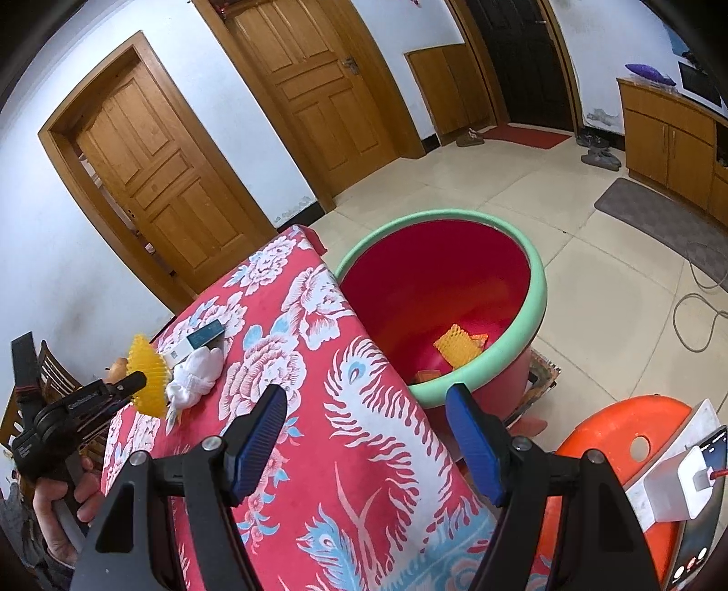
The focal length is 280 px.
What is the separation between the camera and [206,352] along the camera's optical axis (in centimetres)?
26.4

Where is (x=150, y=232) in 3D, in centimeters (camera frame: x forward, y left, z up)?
(160.2, 164.8, 64.0)

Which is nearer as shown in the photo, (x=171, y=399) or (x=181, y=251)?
(x=171, y=399)

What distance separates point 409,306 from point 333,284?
0.543ft

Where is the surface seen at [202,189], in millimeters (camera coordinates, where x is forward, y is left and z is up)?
(1587, 1151, 894)

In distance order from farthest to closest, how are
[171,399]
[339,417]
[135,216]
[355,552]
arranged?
1. [135,216]
2. [171,399]
3. [339,417]
4. [355,552]

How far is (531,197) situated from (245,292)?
4.407ft

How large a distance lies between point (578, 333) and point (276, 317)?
79.1 centimetres

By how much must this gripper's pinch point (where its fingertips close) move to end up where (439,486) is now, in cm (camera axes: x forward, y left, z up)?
(0.2, -4.0, -5.9)

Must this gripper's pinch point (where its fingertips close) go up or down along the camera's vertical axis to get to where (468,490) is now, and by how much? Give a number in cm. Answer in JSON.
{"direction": "down", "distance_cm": 6.1}

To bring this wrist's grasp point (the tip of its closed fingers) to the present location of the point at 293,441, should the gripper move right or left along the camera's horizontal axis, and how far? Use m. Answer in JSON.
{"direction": "left", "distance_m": 0.056}

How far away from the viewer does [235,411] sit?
239 mm

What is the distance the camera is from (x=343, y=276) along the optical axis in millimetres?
350

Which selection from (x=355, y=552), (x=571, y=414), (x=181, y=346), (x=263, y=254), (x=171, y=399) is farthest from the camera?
(x=571, y=414)

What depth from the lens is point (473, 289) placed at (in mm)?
388

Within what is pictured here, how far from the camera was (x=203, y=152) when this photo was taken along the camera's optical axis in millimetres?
1323

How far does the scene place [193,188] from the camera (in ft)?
5.10

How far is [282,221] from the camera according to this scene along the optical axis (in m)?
1.80

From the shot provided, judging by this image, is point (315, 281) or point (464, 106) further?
point (464, 106)

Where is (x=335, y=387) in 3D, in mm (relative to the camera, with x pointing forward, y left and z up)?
(211, 23, -55)

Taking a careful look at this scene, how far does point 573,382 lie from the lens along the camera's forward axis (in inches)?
22.28

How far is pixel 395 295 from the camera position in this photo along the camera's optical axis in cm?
40.7

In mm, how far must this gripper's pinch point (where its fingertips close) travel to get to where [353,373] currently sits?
83

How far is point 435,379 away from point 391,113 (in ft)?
7.55

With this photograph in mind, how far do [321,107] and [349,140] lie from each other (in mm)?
361

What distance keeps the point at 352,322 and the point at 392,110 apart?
221.1 cm

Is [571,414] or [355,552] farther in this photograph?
[571,414]
